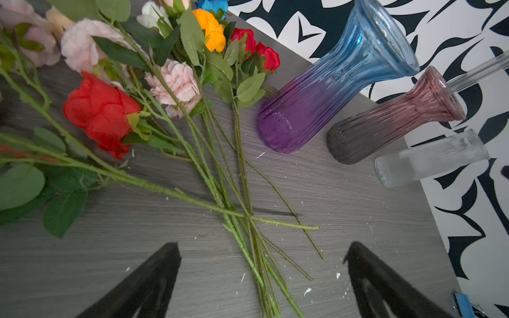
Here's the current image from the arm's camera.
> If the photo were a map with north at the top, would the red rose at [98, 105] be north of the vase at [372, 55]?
no
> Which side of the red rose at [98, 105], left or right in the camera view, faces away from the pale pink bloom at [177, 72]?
left
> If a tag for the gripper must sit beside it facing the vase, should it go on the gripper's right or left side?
right
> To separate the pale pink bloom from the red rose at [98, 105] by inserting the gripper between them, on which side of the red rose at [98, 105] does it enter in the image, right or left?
right
